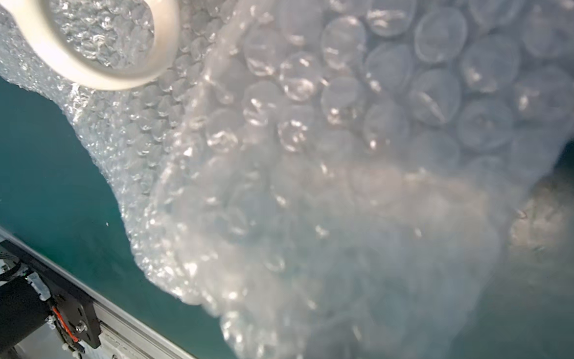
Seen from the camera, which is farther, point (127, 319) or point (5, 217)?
point (5, 217)

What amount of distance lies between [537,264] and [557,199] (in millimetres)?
25

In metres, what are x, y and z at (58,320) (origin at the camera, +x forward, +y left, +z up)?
(0.423, 0.273, -0.156)

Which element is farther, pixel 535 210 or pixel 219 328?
pixel 219 328

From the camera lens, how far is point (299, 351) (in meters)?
0.082

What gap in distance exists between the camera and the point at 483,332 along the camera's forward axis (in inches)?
5.43

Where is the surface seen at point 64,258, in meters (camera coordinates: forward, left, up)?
(0.365, 0.232, -0.076)

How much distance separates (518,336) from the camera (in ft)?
0.428

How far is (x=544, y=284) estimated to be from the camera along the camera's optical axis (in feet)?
0.385

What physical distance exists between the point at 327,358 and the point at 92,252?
31.2cm

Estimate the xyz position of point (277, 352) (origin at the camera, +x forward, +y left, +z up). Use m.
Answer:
(0.082, 0.002, -0.038)

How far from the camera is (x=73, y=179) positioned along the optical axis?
286 mm

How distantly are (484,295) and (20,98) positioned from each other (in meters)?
0.352

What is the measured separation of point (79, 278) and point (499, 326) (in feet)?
1.256

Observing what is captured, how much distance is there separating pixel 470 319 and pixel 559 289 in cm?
3.6

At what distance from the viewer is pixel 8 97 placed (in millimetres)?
292

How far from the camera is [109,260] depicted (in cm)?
30.8

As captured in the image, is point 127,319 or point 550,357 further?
point 127,319

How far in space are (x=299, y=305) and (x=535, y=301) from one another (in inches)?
3.83

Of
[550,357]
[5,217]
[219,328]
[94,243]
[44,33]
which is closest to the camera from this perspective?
[44,33]

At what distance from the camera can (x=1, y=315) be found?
0.386 meters

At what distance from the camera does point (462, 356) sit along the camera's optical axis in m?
0.148

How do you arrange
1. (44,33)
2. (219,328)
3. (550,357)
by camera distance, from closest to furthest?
(44,33)
(550,357)
(219,328)
